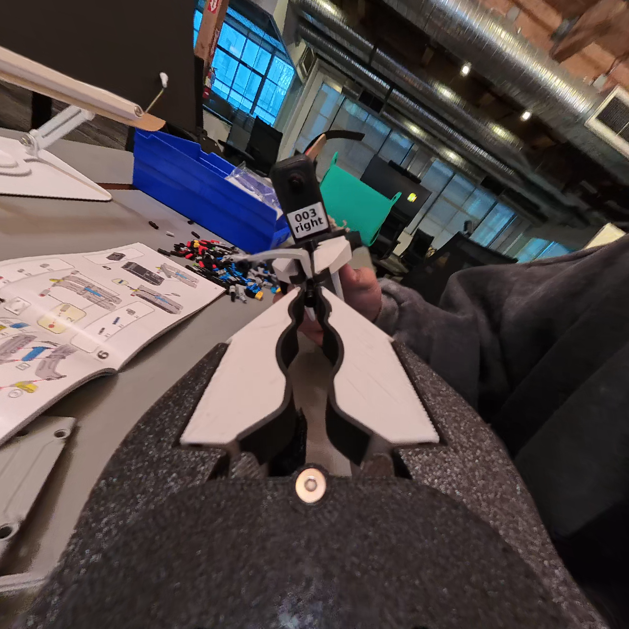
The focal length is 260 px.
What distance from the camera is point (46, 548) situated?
121 millimetres

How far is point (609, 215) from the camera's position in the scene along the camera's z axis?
4.653 m

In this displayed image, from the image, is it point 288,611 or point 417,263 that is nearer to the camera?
point 288,611

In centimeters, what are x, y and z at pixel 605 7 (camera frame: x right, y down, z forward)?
(258.3, -271.9, 233.9)

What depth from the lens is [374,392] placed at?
0.247 ft

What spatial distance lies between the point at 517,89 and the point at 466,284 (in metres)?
3.906

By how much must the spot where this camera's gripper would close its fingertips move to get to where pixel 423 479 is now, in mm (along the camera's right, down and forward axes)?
(23, 49, -97)

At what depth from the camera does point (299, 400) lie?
0.903 ft

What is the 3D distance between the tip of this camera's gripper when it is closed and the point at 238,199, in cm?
39.5

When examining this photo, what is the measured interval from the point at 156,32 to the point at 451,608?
0.582 meters

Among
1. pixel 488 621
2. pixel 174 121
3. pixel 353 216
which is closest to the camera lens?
pixel 488 621

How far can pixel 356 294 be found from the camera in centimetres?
28.3

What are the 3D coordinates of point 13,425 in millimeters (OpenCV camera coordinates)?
(-153, 57, 134)

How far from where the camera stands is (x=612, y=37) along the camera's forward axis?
2.746 meters

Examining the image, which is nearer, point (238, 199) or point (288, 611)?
point (288, 611)

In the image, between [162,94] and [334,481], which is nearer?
[334,481]

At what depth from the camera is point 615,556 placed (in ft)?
0.613

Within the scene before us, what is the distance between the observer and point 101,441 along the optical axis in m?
0.163

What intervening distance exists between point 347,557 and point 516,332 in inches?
15.53

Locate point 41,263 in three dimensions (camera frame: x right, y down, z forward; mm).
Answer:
(-238, -45, 230)

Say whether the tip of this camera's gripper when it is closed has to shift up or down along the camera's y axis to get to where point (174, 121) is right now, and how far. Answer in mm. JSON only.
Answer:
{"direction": "up", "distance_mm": 293}

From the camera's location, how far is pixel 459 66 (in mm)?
4273

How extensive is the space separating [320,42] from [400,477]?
708.8 cm

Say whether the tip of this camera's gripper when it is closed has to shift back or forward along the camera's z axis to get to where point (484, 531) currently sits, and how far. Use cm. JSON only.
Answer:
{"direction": "back", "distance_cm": 10.7}

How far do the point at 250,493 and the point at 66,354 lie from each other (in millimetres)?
197

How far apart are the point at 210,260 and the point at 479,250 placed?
4.242 feet

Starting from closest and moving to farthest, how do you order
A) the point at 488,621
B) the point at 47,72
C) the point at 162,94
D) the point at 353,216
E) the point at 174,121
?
the point at 488,621
the point at 47,72
the point at 162,94
the point at 174,121
the point at 353,216
